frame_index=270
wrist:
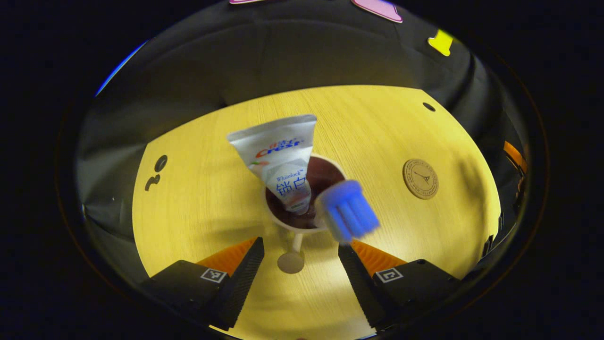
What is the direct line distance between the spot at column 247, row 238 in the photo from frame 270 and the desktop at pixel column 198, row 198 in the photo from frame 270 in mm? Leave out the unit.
118
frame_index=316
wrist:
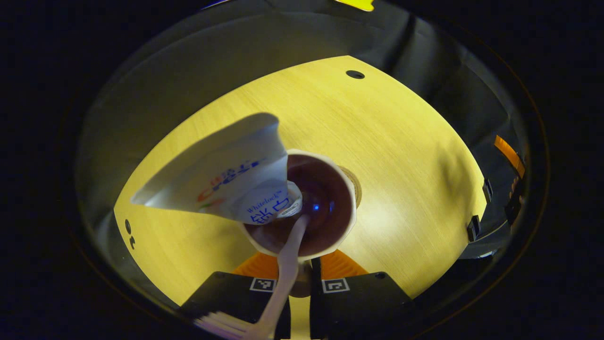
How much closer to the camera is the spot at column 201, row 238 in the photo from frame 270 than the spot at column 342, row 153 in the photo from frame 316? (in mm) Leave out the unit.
67
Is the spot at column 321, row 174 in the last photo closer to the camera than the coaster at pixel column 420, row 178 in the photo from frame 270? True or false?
true
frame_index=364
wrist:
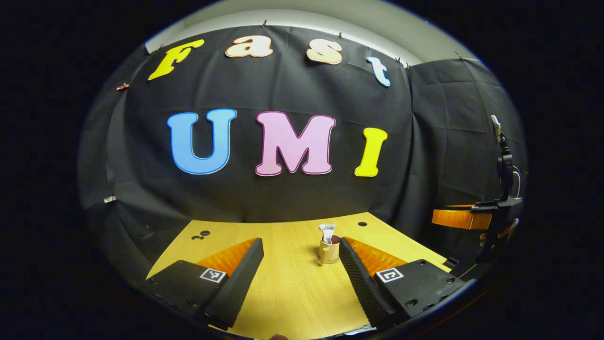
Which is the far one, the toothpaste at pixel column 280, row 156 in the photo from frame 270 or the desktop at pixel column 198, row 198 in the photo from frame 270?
desktop
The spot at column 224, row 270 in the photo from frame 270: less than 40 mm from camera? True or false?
false
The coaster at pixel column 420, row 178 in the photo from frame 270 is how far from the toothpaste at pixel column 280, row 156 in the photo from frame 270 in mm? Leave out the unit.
268
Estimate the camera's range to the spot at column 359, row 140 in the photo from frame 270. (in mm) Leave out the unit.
271
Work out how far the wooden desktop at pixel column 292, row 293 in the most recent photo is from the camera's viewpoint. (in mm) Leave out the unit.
332
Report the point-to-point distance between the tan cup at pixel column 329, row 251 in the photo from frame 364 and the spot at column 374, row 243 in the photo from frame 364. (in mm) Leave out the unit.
284
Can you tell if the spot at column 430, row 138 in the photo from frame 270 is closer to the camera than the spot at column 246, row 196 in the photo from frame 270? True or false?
false
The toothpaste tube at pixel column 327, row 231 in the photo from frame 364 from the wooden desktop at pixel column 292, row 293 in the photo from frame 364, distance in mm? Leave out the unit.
269
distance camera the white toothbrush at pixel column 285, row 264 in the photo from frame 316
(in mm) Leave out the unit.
81
